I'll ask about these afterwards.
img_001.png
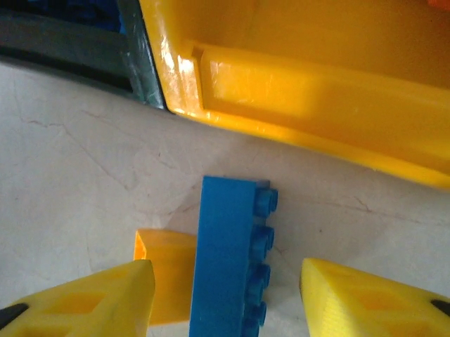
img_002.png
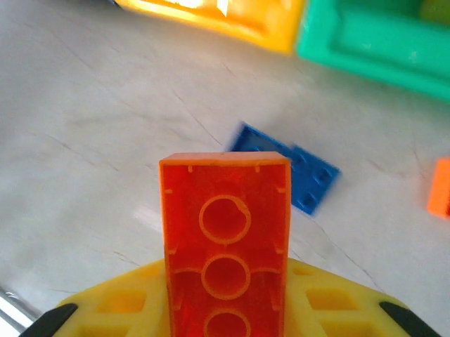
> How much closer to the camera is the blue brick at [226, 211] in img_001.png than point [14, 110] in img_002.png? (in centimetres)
14.9 centimetres.
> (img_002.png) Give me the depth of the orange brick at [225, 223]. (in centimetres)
6.6 centimetres.
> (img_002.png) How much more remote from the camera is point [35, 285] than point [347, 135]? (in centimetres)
7.2 centimetres.
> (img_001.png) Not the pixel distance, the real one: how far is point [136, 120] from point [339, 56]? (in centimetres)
10.1 centimetres.
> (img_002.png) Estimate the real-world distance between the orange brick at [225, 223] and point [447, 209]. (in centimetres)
14.0 centimetres.
